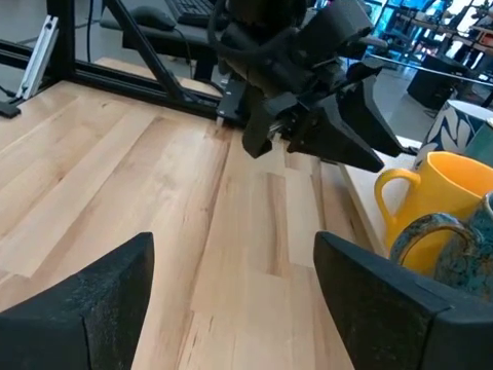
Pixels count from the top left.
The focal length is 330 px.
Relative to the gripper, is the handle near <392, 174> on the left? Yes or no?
No

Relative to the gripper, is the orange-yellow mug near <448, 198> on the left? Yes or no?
No

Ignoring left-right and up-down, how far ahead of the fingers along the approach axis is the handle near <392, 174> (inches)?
7.9in

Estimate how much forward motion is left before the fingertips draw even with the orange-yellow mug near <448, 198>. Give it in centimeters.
17.0cm

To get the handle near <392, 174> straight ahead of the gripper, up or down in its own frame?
Down

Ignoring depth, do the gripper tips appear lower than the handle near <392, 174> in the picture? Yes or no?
Yes

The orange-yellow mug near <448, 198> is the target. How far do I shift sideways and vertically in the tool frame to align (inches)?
Right 7.8in, down 2.1in

